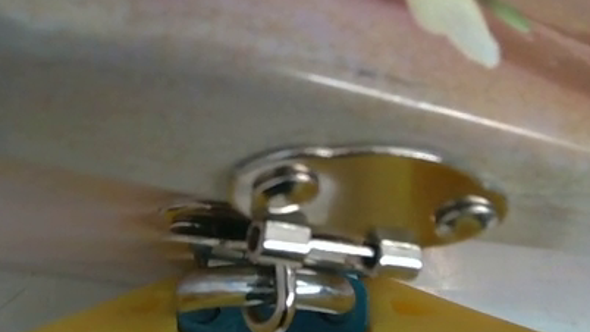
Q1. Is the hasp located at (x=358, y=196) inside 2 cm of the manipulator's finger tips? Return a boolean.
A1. false

